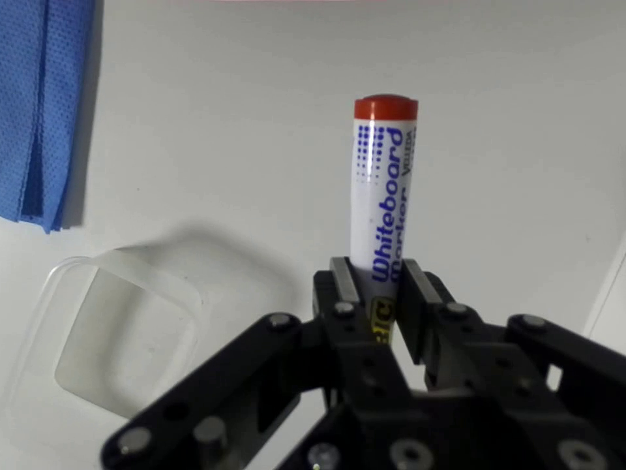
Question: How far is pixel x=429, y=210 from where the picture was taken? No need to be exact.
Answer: Around 339 mm.

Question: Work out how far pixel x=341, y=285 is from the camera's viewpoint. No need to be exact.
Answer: Around 147 mm.

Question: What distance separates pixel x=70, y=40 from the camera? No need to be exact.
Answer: Around 297 mm.

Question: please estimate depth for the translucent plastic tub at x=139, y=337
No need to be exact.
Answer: Around 373 mm.

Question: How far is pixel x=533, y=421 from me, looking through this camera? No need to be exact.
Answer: Around 84 mm.

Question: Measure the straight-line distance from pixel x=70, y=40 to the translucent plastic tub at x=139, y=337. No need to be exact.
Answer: Around 218 mm.

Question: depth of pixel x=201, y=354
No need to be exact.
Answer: Around 378 mm.

